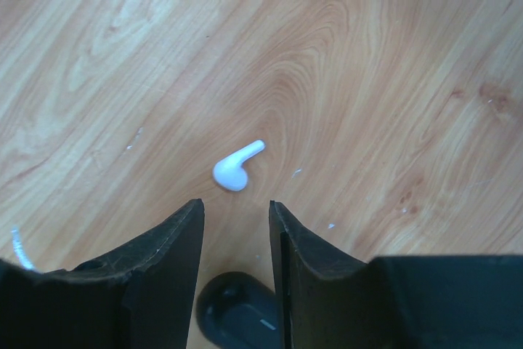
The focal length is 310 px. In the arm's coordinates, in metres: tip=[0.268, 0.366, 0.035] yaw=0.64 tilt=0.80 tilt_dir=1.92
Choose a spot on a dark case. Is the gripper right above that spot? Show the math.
Dark case: pixel (237, 313)
Spot straight below the gripper: (226, 201)
Error right in the picture: about 0.000 m
Error up in the picture: about -0.052 m
Picture right, in the arm's axes = (cos(yaw), sin(yaw)) = (cos(0.64), sin(0.64)) = (0.802, 0.597)
Picture up, in the arm's axes = (-sin(yaw), cos(yaw)) = (-0.597, 0.802)
Move = error right * picture right + error up * picture up = 0.000 * (0.802, 0.597) + (-0.052) * (-0.597, 0.802) = (0.031, -0.042) m
Target = tip + move = (0.268, 0.366) + (0.031, -0.042) = (0.299, 0.324) m
Distance to move = sqrt(0.031^2 + (-0.042)^2) = 0.052 m
Lined up (within 0.02 m)? 0.052 >= 0.02, so no
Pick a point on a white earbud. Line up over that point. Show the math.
White earbud: pixel (236, 168)
Spot straight below the gripper: (226, 201)
Error right in the picture: about 0.005 m
Error up in the picture: about 0.019 m
Picture right, in the arm's axes = (cos(yaw), sin(yaw)) = (cos(0.64), sin(0.64)) = (0.802, 0.597)
Picture up, in the arm's axes = (-sin(yaw), cos(yaw)) = (-0.597, 0.802)
Move = error right * picture right + error up * picture up = 0.005 * (0.802, 0.597) + 0.019 * (-0.597, 0.802) = (-0.007, 0.018) m
Target = tip + move = (0.268, 0.366) + (-0.007, 0.018) = (0.261, 0.384) m
Distance to move = sqrt((-0.007)^2 + 0.018^2) = 0.019 m
Lined up to begin with (within 0.02 m)? 0.019 < 0.02, so yes
